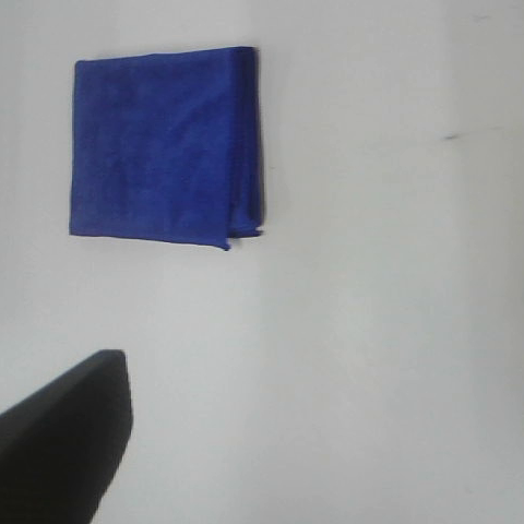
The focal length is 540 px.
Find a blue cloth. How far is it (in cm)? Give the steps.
Location: (166, 124)
Edge pixels: (165, 55), (165, 240)
Apparent size = 240 - 55 = 185 px
Actual size ≈ 15.3 cm
Depth = focal length * actual size / apparent size = 540 * 15.3 / 185 = 44.7 cm
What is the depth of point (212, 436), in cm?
43.9
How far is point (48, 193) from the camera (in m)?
0.504
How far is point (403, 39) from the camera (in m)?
0.414
